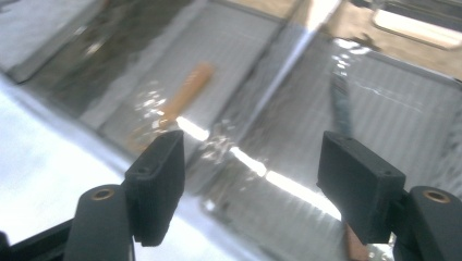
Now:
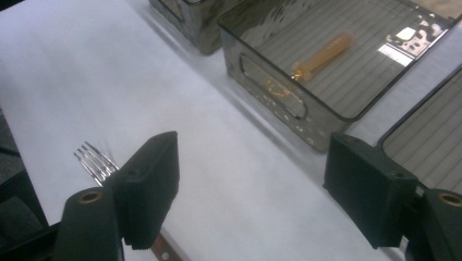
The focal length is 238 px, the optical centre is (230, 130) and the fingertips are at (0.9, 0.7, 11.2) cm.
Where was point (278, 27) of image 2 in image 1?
[144, 70]
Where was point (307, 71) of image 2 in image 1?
[173, 111]
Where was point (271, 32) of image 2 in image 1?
[138, 76]
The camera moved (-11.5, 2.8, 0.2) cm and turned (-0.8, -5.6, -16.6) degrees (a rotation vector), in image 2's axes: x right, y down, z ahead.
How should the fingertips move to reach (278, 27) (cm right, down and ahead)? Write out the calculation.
Same point in image 1: (144, 70)
Lens distortion: small
With the camera's turn undone = (144, 70) rotated by (0.8, 5.6, 16.6) degrees = (189, 50)
Parallax in x = 189 - 278 = -89 px
Pixels from centre = 189 - 230 = -41 px
Depth = (focal length · move right - pixels from centre · move ahead) / parallax = (238 · (-11.5) - (-41) · 0.2) / (-89) = (-2737 - (-8.2)) / (-89) = -2728.8 / (-89) = 30.7 cm
Right of the camera = (x - centre x) · depth / focal length = (278 - 230) · 30.7 / 238 = 6.2 cm
Down from the camera = (y - centre y) · depth / focal length = (27 - 130) · 30.7 / 238 = -13.3 cm
Offset = (right, down, depth) - fingertips = (6.2, -13.3, 30.7) - (0.9, 0.7, 11.2) = (5.3, -14.0, 19.5) cm
Would closing now pinch that exact spot? no
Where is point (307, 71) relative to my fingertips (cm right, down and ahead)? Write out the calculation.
Same point in image 1: (173, 111)
Lens distortion: small
With the camera's turn undone = (173, 111) rotated by (0.8, 5.6, 16.6) degrees = (205, 96)
Parallax in x = 205 - 307 = -102 px
Pixels from centre = 205 - 230 = -25 px
Depth = (focal length · move right - pixels from centre · move ahead) / parallax = (238 · (-11.5) - (-25) · 0.2) / (-102) = (-2737 - (-5)) / (-102) = -2732 / (-102) = 26.8 cm
Right of the camera ≈ 8.8 cm
Down from the camera ≈ -6.8 cm
Offset = (right, down, depth) - fingertips = (8.8, -6.8, 26.8) - (0.9, 0.7, 11.2) = (7.9, -7.5, 15.6) cm
Would closing now pinch that exact spot? no
